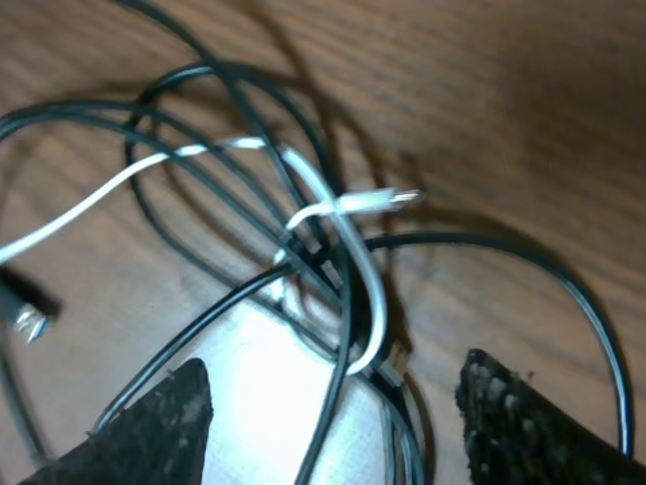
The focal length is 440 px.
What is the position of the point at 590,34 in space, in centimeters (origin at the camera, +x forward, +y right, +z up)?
(13.2, 8.2, 6.4)

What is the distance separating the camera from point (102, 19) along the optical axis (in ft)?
0.570

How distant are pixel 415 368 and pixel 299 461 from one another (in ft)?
0.216

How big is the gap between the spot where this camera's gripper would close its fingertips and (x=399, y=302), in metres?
0.073

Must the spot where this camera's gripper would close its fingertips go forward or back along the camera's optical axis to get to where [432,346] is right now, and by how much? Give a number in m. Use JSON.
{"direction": "forward", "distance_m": 0.066}

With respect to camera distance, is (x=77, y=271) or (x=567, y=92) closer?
(x=567, y=92)

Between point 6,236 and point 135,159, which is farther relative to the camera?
point 6,236

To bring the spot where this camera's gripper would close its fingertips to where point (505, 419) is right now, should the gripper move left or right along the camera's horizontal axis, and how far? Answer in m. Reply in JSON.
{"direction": "right", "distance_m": 0.030}

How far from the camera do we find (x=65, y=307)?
0.202 metres

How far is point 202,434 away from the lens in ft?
0.291

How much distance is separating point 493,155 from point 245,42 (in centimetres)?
9.8

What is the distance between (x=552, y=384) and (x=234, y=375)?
122 millimetres

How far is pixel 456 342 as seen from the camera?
0.158 metres

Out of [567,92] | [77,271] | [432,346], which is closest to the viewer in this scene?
[567,92]

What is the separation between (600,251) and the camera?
14.1cm

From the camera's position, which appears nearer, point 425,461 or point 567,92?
point 567,92

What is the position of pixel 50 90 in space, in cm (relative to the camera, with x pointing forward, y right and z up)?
(18.5, -11.6, 6.5)

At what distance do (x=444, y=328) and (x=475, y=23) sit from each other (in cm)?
10.4

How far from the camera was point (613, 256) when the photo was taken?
0.140 m

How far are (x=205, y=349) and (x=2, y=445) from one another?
5.52 inches

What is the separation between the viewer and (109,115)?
18.0cm

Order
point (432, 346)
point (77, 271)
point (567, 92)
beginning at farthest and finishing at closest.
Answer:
point (77, 271) → point (432, 346) → point (567, 92)

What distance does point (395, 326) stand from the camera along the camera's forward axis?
16.3 cm

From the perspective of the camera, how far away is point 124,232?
187 millimetres

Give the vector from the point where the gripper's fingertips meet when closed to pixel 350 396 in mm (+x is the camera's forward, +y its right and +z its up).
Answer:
(77, 11, -26)

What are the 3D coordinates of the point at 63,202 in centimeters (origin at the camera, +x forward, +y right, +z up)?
(19.3, -11.5, 1.8)
